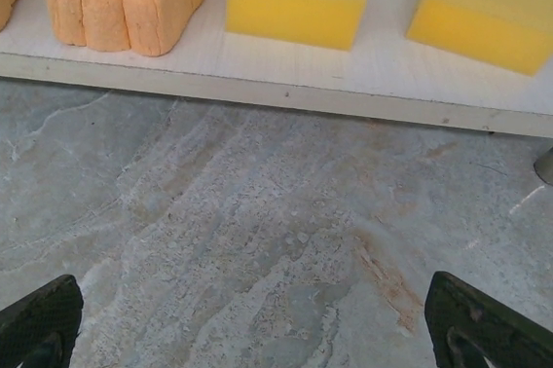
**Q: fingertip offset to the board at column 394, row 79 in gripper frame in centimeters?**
right by 7 centimeters / up by 2 centimeters / forward by 13 centimeters

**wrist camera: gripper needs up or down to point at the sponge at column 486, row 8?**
up

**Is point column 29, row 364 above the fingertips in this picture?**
no

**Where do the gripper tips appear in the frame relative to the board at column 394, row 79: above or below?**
below

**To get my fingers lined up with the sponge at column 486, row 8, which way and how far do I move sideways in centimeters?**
right by 12 centimeters

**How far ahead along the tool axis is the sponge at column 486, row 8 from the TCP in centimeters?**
about 14 centimeters

